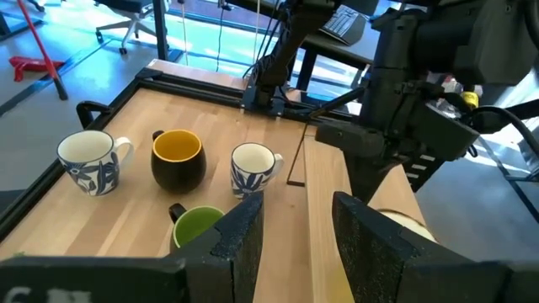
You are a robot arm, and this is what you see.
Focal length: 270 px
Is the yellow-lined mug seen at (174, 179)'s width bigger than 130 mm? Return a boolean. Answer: False
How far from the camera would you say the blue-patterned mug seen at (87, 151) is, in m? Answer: 0.480
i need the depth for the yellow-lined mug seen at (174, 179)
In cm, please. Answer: 51.4
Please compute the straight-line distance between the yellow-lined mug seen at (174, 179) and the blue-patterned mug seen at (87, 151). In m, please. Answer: 0.158
